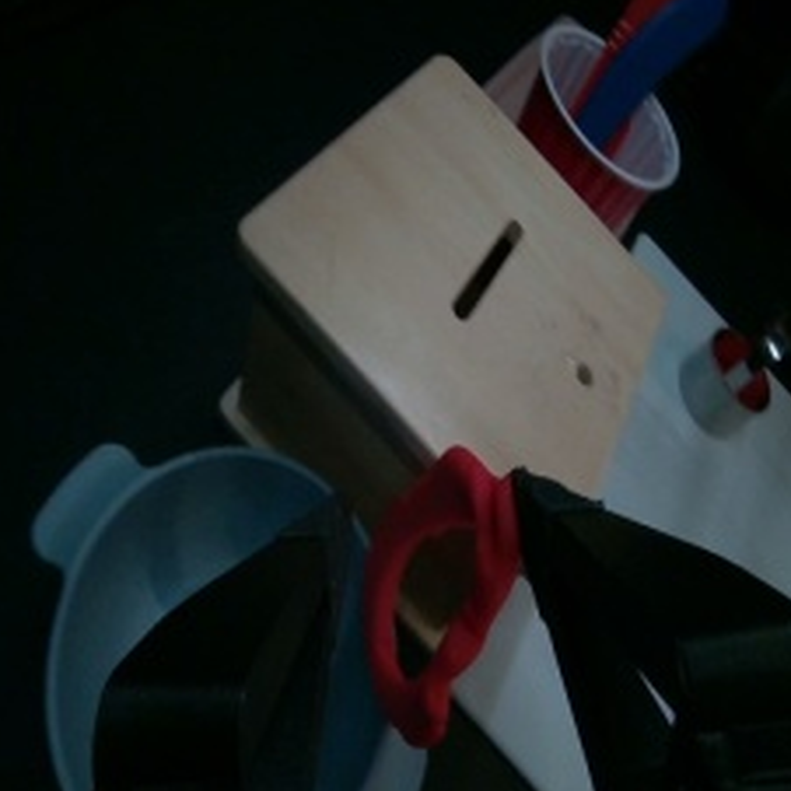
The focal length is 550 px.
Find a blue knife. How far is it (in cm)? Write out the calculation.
Pixel: (684, 26)
Opposite edges: (633, 40), (667, 74)
Apparent span = sqrt((667 - 633)^2 + (74 - 40)^2) = 48 px
Physical span: about 3.0 cm
Distance = focal length * physical span / apparent span = 550 * 3.0 / 48 = 34.4 cm
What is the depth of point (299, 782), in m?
0.101
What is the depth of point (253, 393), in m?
0.287
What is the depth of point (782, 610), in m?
0.075
